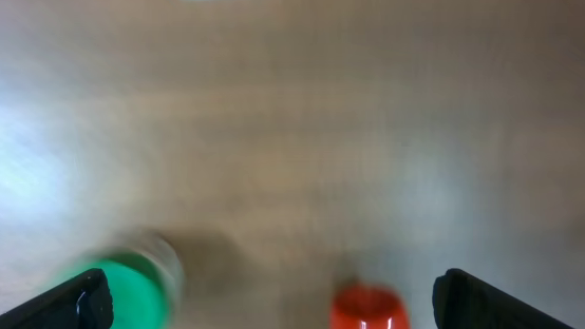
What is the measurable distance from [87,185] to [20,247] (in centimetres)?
6.8

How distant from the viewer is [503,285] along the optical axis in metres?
0.326

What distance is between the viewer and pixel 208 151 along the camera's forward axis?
0.913ft

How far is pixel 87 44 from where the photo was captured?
0.861 ft

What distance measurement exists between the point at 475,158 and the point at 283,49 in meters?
0.202

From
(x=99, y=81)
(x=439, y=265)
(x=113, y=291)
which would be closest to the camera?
(x=113, y=291)

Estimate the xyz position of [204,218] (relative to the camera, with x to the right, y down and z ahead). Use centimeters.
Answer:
(-7.2, 4.4, 27.6)

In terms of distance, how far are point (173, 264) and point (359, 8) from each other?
26.5 centimetres

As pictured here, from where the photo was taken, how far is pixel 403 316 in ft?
0.833

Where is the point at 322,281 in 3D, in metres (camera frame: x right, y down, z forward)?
(0.025, 0.100, 0.293)

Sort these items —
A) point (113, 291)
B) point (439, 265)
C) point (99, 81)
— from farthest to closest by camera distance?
1. point (439, 265)
2. point (99, 81)
3. point (113, 291)

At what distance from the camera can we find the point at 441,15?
320 mm

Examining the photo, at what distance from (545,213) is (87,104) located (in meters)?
0.422

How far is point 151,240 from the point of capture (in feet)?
0.879

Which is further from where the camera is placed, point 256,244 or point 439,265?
point 439,265

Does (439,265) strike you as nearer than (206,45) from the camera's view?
No

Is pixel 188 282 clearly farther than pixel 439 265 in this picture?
No

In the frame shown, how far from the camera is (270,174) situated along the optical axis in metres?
0.287

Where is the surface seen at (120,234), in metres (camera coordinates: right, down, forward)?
(-0.136, 0.056, 0.264)

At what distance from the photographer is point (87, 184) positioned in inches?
10.26

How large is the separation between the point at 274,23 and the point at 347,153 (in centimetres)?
12.8

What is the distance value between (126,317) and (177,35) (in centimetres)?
21.2

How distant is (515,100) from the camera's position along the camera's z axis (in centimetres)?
33.2
